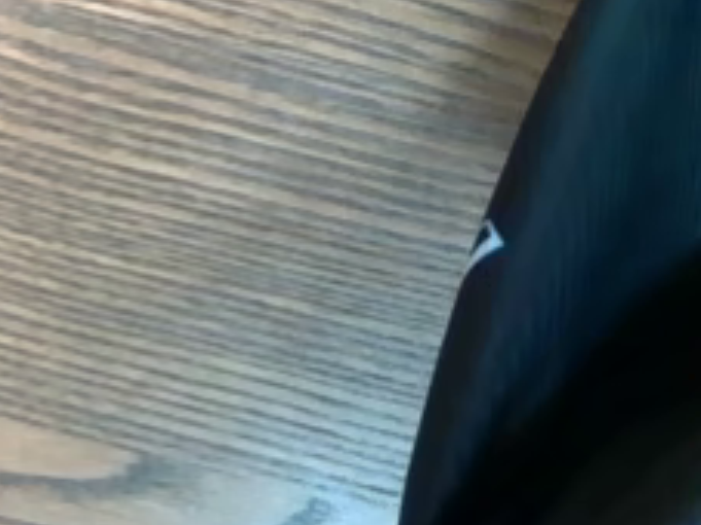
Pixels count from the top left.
The surface at column 418, row 325 and the surface at column 220, row 223 sit about 1.8 inches from each other.
From the look of it, the surface at column 418, row 325 is 8.1 inches from the camera.
The distance between the lens and the surface at column 418, row 328 is 8.1 inches.
The surface at column 680, row 97 sits 6.8 inches from the camera.
The surface at column 619, row 47 lies at a distance from the surface at column 650, row 88 of about 0.4 inches.
Measured in 3D, the distance from the surface at column 680, row 97 to the surface at column 418, row 328 is 2.7 inches.
The distance from the camera to the surface at column 650, row 88 is 6.8 inches.
Of the surface at column 619, row 47 and the surface at column 220, row 223, the lower depth value goes to the surface at column 619, row 47.
